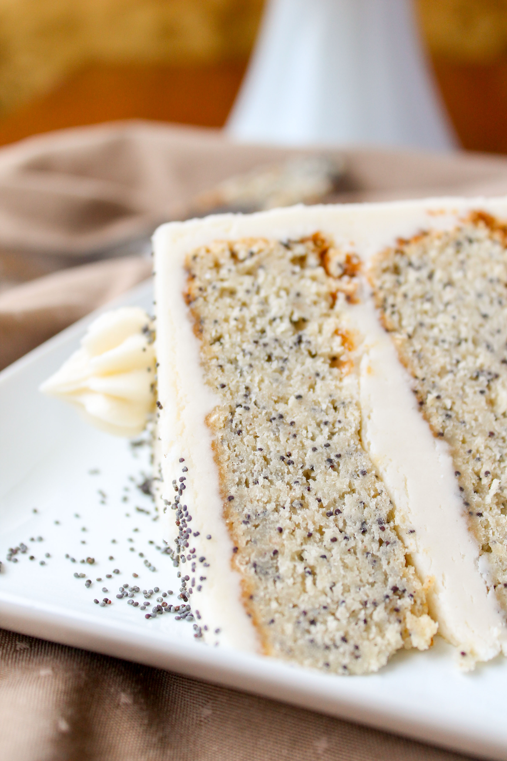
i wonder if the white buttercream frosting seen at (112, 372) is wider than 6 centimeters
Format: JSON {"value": false}
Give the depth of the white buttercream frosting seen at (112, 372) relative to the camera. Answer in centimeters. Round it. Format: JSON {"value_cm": 22}
